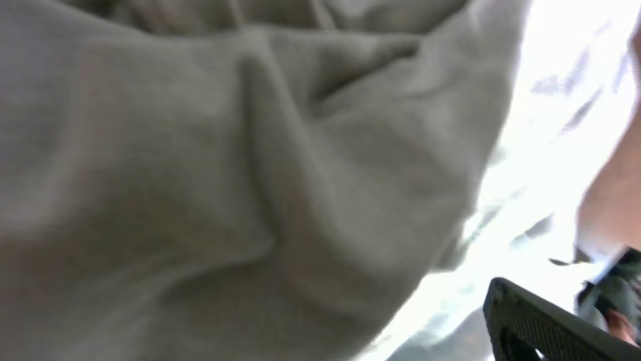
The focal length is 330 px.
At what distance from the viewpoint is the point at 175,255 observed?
93 mm

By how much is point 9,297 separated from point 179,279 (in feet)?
0.12

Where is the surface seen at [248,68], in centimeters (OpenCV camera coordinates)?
(-2.1, -3.2, 9.2)

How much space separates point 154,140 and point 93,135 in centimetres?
1.3

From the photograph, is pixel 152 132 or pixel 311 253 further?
pixel 311 253

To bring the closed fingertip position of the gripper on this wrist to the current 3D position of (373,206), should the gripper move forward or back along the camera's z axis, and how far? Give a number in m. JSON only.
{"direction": "forward", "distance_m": 0.019}

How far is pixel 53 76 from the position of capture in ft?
0.24

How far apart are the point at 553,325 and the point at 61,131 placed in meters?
0.12

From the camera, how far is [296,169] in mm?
99

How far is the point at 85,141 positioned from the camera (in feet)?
0.25

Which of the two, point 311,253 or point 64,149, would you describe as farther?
point 311,253

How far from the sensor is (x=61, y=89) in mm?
74

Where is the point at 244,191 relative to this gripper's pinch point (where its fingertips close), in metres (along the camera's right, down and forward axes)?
(-0.022, -0.031, 0.002)

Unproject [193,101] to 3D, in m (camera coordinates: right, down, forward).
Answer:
(-0.034, -0.021, 0.085)

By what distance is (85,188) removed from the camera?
0.07m

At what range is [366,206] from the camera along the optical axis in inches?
4.45

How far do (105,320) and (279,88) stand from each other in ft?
0.26

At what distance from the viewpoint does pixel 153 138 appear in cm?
8.0

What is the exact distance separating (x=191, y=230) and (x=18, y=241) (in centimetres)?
3.7

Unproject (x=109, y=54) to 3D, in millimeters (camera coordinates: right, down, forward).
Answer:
(-51, -30, 76)

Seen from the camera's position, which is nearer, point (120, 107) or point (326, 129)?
point (120, 107)

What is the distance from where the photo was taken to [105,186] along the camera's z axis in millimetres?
77

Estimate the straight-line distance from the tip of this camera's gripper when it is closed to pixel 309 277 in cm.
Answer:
1.5

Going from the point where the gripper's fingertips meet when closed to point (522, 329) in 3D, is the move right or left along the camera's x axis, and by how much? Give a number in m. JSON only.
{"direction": "right", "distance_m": 0.048}
